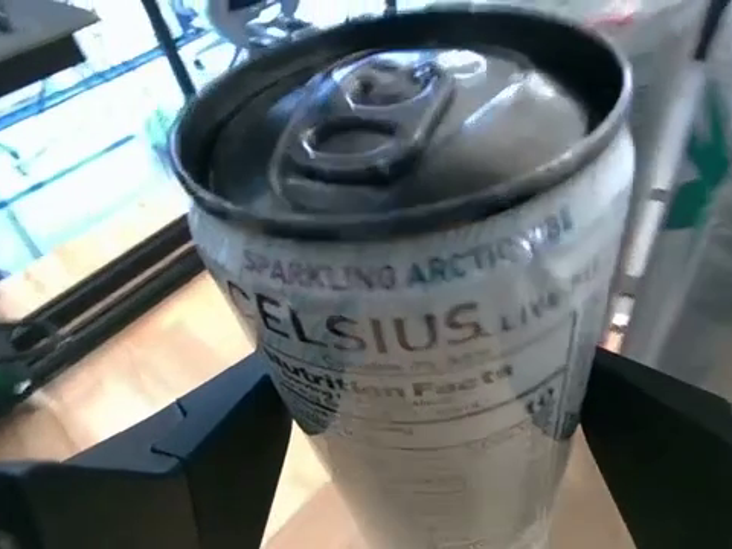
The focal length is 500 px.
From the viewpoint of this photo, pixel (8,142) is 278.1 cm away.
From the look of it, the upright can at pixel (412,229) is 4.8 cm from the camera.
The distance between the lens and pixel (694,227) is 8.3 cm.
Pixel (375,34) sits 7.8 cm from the camera.
